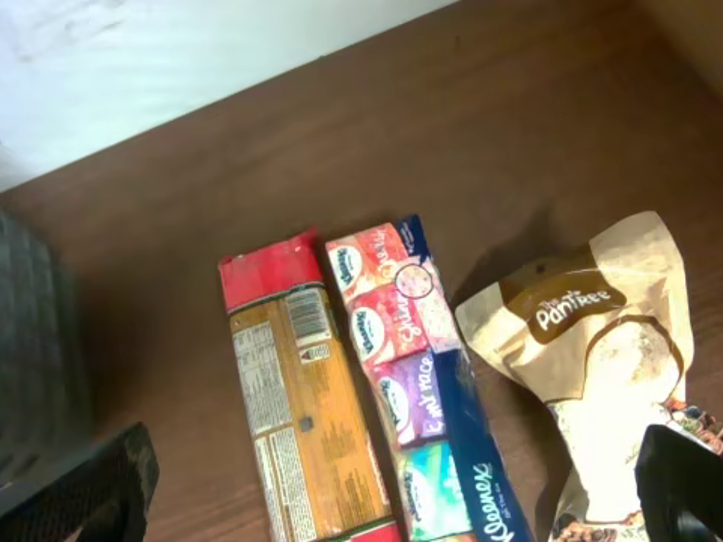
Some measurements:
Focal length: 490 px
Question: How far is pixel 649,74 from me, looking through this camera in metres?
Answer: 0.44

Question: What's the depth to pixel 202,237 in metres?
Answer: 0.48

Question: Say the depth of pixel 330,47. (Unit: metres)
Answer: 0.53

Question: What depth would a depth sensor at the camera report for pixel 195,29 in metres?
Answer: 0.47

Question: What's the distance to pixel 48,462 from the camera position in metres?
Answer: 0.37

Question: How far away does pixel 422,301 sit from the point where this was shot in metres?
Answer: 0.33

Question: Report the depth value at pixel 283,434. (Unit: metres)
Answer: 0.35

